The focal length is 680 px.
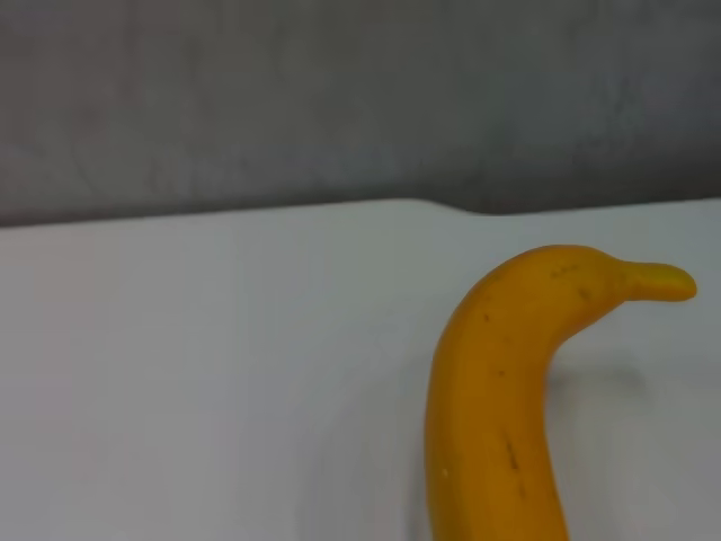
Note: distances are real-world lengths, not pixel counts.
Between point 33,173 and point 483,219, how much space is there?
0.819ft

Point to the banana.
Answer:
(495, 395)

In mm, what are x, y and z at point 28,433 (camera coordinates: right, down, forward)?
(-136, 67, 291)

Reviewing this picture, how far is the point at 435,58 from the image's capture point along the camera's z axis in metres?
0.356

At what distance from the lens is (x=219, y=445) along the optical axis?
0.287 m

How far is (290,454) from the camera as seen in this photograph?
0.284 metres

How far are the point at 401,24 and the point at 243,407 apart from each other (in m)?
0.199

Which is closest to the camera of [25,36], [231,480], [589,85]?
[231,480]

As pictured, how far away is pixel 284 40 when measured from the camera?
33.8 centimetres

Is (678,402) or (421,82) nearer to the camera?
(678,402)

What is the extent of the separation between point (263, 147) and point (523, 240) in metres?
0.152

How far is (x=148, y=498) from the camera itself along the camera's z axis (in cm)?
27.0

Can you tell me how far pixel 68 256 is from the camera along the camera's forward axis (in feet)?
1.209

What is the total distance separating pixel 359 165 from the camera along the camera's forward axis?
40.0 centimetres

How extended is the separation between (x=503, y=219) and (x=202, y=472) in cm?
21.1

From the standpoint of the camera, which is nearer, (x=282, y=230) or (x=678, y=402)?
(x=678, y=402)

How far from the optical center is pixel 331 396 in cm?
30.4

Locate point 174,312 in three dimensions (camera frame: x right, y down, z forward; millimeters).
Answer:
(-88, 19, 340)
